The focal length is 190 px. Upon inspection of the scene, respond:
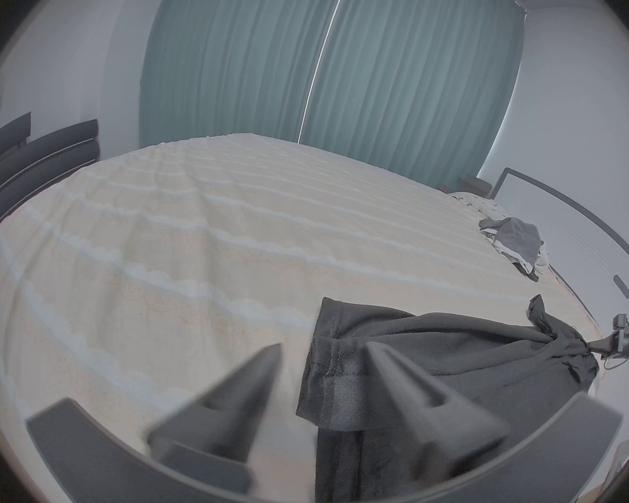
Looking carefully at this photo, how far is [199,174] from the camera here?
12.40 inches

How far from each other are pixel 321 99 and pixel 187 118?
1180 mm

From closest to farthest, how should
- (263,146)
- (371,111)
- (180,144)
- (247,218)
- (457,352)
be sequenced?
(457,352)
(247,218)
(180,144)
(263,146)
(371,111)

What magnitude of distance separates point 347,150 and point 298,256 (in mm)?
1499

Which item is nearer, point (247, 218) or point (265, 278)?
point (265, 278)

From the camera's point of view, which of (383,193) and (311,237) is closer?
(311,237)

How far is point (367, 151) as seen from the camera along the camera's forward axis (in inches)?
55.03

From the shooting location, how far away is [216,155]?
44.9 cm

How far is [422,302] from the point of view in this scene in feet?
0.598

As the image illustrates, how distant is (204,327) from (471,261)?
0.452 metres

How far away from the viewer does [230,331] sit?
112 millimetres

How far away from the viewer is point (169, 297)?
0.116 meters

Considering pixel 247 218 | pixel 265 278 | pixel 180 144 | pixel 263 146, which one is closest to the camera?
pixel 265 278

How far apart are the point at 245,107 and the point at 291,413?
1766 millimetres

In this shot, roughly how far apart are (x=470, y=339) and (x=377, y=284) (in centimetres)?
10.6

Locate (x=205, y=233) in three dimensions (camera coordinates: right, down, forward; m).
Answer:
(-0.116, -0.019, 0.181)

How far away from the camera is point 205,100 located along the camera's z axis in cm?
115.7

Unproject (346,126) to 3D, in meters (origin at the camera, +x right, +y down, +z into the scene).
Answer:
(0.247, -0.991, 1.291)

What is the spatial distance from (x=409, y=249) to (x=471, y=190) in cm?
180.4

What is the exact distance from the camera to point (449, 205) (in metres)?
0.785

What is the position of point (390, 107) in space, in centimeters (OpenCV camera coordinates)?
(58.2, -114.2, 116.4)

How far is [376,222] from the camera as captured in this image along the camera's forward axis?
32.2 cm
